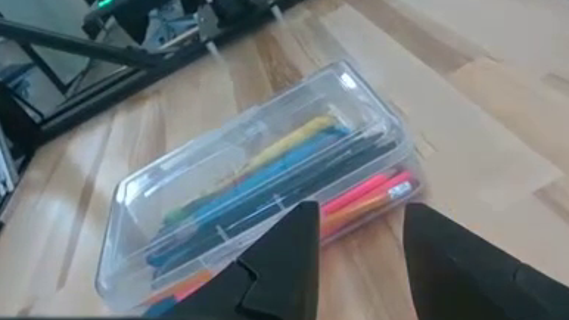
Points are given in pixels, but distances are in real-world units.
The spot at pixel (522, 120) lies at a distance from the spot at pixel (388, 2) of about 29.3 cm.
The distance between the lens and the spot at pixel (522, 120) is 29.7 cm.
For the spot at pixel (510, 136) versus the spot at pixel (388, 2), closer to the camera is the spot at pixel (510, 136).
Seen from the camera, the spot at pixel (40, 158) lies at a depth of 69.9 cm.
The distance separating the spot at pixel (40, 158) and the spot at pixel (510, 136) is roughly 63.3 cm.
Seen from the camera, the spot at pixel (280, 199) lies at a depth of 31.5 cm.
The distance from the camera to the spot at pixel (93, 84) is 78.9 cm.
A straight line from the spot at pixel (93, 84) to the spot at pixel (493, 89) would be 64.8 cm long.
